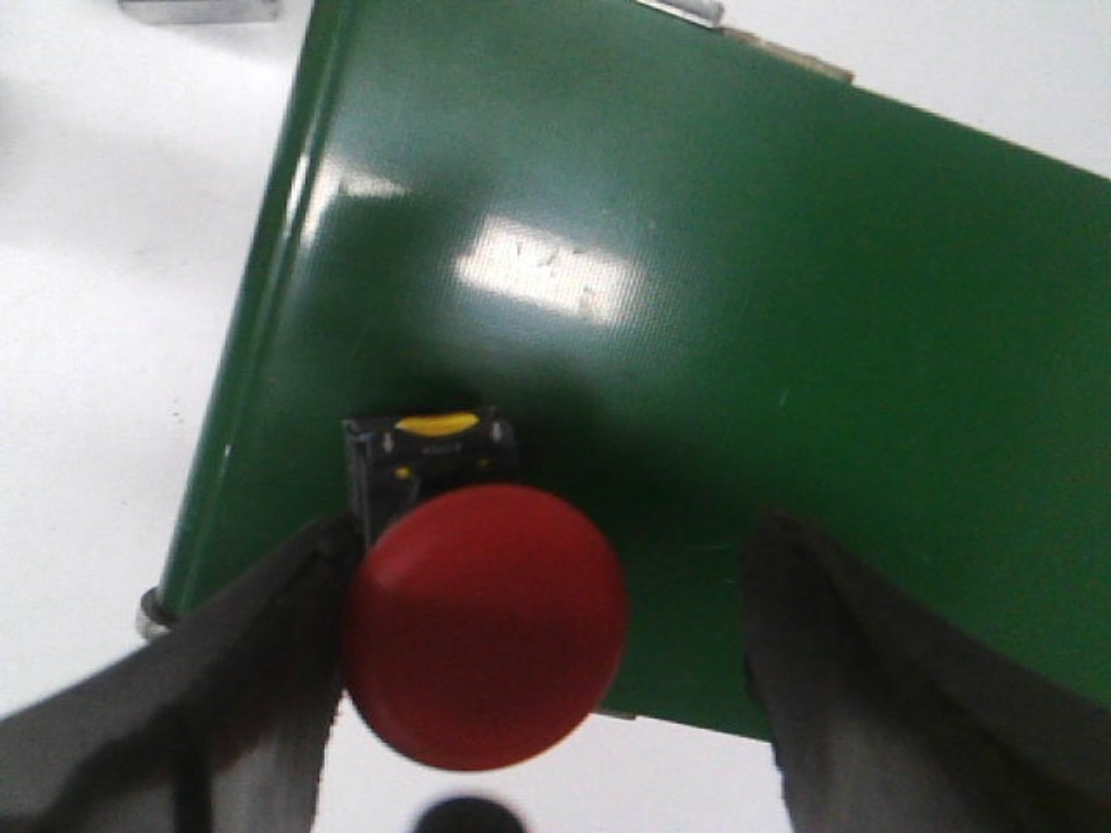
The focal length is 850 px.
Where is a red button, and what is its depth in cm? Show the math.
Position in the image: (483, 629)
Opposite edges: (344, 627), (625, 627)
Apparent size = 625 - 344 = 281 px
True size ~ 4.0 cm
Distance from the camera = focal length * true size / apparent size = 850 * 4.0 / 281 = 12.1 cm
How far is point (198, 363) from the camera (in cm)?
23.9
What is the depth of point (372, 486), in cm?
14.9
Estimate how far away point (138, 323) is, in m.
0.235
